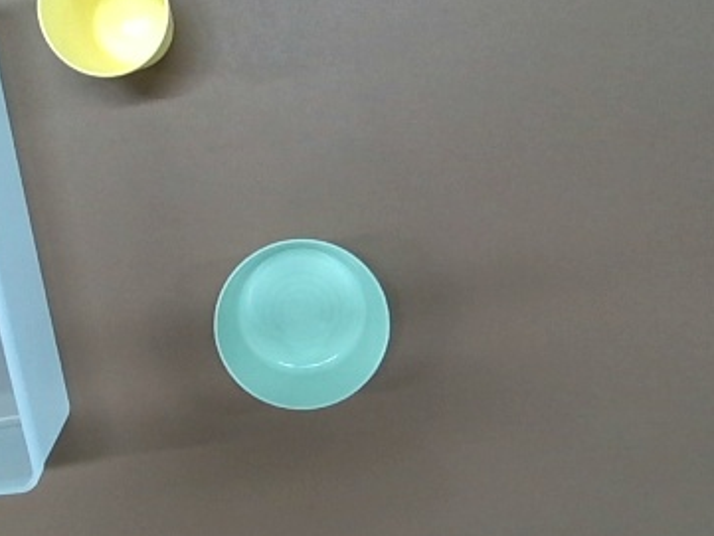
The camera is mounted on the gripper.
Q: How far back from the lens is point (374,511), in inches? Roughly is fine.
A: 24 inches
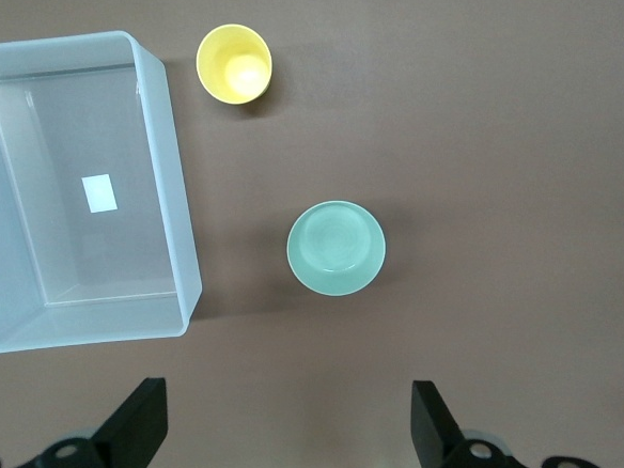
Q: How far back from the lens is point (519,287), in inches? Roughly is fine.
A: 22 inches
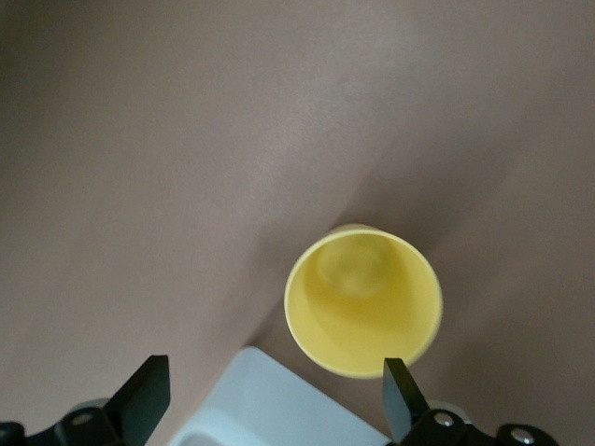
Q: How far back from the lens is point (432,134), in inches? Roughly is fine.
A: 9 inches
